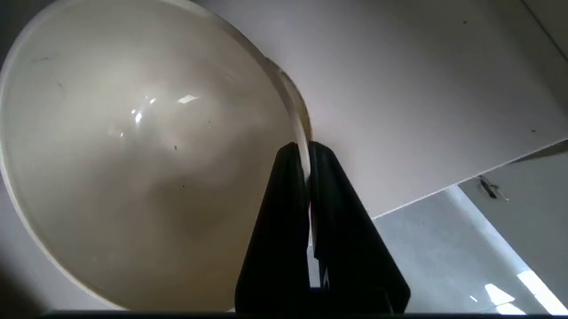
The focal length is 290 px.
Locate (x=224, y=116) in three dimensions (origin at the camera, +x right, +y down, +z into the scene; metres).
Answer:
(-0.037, -0.026, 0.180)

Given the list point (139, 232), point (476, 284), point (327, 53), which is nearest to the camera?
point (139, 232)

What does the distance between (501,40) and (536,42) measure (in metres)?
0.017

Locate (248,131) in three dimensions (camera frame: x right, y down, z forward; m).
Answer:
(-0.021, -0.016, 0.175)

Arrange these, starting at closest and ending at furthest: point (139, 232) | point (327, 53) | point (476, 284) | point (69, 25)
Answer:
point (69, 25) < point (139, 232) < point (327, 53) < point (476, 284)

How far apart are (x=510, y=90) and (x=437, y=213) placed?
1.388ft

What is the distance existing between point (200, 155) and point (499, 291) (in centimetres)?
57.8

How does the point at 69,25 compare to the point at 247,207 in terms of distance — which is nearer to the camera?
the point at 69,25

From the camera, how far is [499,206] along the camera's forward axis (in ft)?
1.040

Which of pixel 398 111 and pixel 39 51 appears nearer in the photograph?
pixel 39 51

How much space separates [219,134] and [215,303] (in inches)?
3.80

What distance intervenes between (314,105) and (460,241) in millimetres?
465

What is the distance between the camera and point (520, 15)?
0.163 metres

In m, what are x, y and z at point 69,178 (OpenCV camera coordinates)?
(-0.122, 0.012, 0.164)

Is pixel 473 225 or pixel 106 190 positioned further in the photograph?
pixel 473 225

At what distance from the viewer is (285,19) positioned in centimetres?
24.5

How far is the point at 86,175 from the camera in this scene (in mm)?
170

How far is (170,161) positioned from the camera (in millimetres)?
190

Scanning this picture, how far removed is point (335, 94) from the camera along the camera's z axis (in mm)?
223

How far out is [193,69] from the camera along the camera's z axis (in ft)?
0.548

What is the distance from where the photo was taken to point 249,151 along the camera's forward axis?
17.7 centimetres

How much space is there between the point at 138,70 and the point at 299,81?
119 mm

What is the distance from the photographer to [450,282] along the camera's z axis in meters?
0.525
